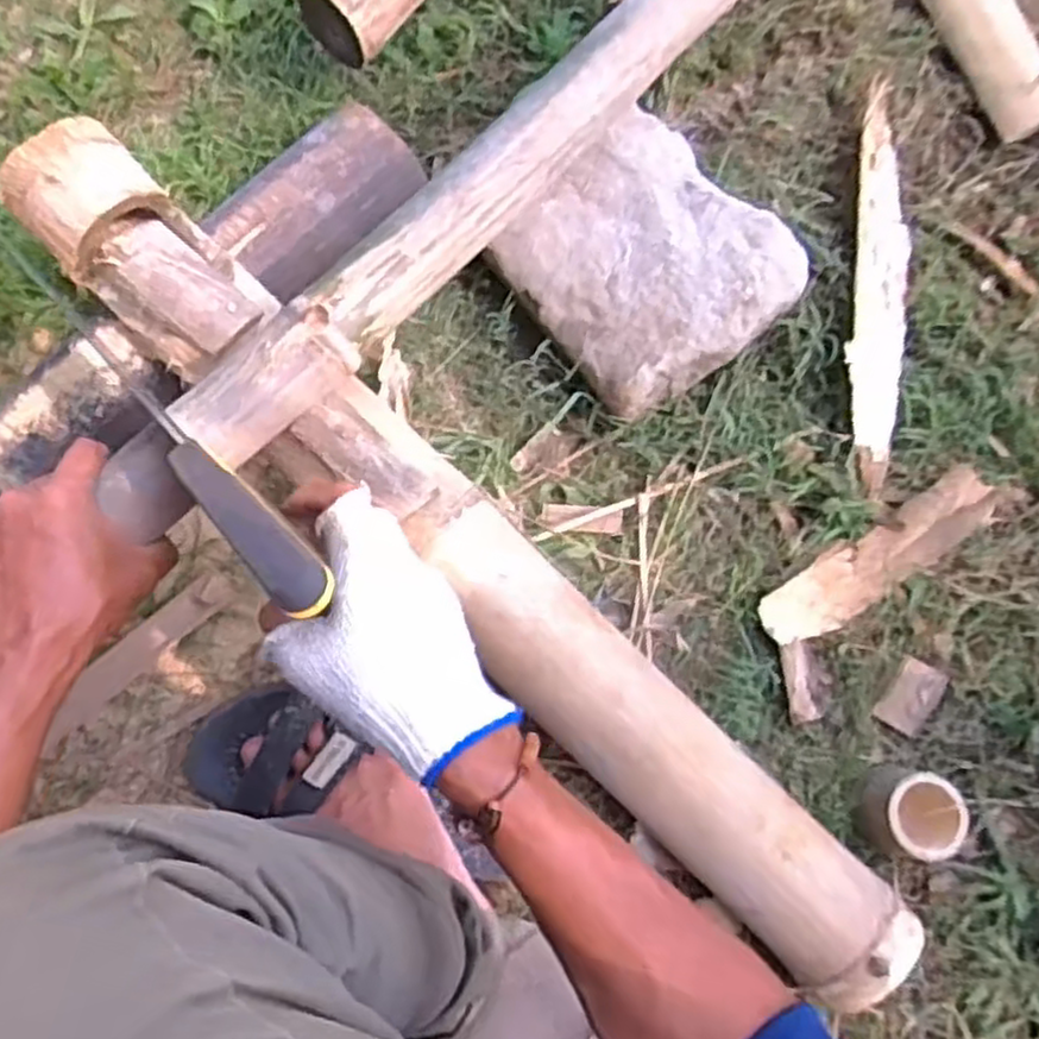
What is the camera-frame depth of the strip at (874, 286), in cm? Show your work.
Opposite edges: (888, 83), (861, 482)
Real size across the view ~ 32.0 cm
Size in the image = sqrt((888 - 861)**2 + (482 - 83)**2) = 400 px
Focal length ~ 880 px
Distance = focal length * real size / size in the image = 880 * 32.0 / 400 = 70.4 cm
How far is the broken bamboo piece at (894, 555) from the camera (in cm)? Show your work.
Opposite edges: (769, 636), (989, 485)
Real size across the view ~ 21.0 cm
Size in the image = sqrt((989 - 769)**2 + (636 - 485)**2) = 267 px
Distance = focal length * real size / size in the image = 880 * 21.0 / 267 = 69.2 cm
